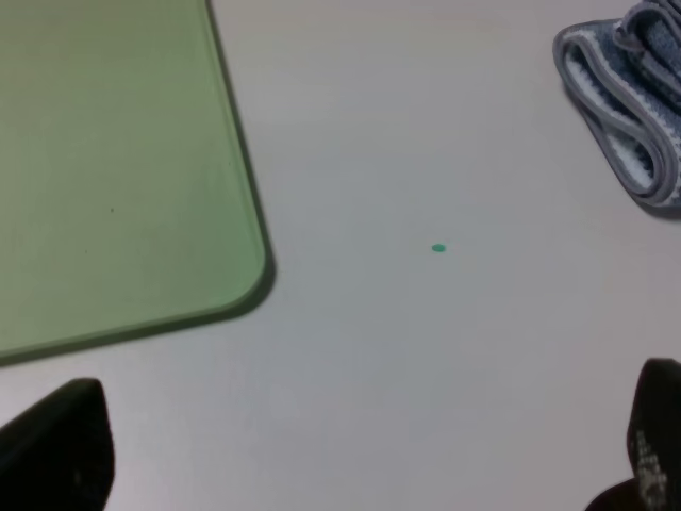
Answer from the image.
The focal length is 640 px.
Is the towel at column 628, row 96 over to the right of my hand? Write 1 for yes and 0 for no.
1

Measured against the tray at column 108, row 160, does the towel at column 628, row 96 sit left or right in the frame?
right

